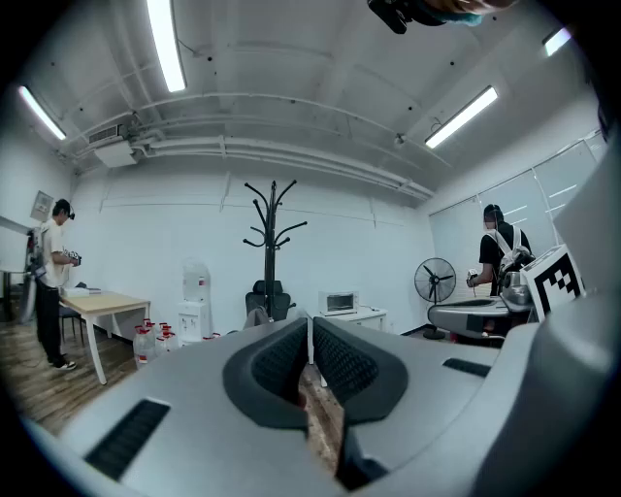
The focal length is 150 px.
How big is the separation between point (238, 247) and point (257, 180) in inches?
44.14

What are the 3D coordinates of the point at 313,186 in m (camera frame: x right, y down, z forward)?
(0.062, -1.026, 2.426)

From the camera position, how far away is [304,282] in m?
2.022

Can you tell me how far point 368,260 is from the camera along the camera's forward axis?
2.387m

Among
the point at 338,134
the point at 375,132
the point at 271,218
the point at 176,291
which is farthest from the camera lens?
the point at 375,132

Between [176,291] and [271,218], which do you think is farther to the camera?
[176,291]

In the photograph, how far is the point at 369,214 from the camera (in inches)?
103.28

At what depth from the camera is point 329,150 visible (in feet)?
8.171

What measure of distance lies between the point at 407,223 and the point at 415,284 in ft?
4.335

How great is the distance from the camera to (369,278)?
2.322m

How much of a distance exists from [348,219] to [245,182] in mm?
1803

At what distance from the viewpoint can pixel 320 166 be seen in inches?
81.83

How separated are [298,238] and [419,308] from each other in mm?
2876

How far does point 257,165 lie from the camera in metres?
2.223

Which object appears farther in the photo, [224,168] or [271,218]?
[224,168]

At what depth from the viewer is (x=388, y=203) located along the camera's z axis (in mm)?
2851

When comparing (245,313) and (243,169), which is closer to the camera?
(245,313)

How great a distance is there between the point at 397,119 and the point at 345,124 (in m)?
0.972

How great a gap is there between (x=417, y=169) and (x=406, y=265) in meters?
2.233

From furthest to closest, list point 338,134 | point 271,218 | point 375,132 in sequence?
point 375,132
point 338,134
point 271,218

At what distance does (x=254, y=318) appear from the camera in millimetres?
560

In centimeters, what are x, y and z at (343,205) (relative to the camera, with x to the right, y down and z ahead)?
(59.4, -72.5, 250.6)

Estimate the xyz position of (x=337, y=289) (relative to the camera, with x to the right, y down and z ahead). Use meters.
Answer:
(0.402, 0.651, 2.130)
